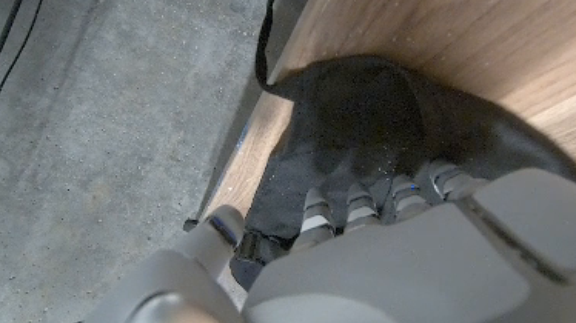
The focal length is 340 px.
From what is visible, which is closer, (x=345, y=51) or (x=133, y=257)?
(x=345, y=51)

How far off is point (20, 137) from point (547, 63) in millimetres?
928

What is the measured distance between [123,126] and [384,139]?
2.730ft

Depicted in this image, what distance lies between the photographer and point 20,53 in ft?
2.677

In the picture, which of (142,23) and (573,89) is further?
(142,23)

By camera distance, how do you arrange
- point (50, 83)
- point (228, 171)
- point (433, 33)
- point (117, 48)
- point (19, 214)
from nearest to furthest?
point (433, 33), point (228, 171), point (19, 214), point (50, 83), point (117, 48)

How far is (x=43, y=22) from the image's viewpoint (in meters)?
0.853

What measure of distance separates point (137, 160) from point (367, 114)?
2.608ft

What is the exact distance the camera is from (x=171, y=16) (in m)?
0.969

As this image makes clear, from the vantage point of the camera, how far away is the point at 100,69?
0.863 m

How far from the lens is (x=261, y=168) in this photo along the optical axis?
0.862ft

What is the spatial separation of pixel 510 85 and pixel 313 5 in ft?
0.284

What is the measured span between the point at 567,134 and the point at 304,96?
4.90 inches

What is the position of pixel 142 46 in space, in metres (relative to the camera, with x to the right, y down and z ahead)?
(-0.380, -0.280, 0.914)

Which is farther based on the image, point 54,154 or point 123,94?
point 123,94

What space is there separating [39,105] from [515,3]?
93.6cm

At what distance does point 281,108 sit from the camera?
187 mm

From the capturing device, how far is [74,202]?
30.05 inches

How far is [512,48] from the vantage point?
0.120m

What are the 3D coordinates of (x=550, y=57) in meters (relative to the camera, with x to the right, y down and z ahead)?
(0.097, -0.035, 0.119)

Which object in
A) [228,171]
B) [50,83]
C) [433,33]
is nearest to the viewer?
[433,33]

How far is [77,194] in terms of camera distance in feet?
2.523

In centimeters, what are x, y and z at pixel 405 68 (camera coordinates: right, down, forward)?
(4.5, -3.2, 12.5)
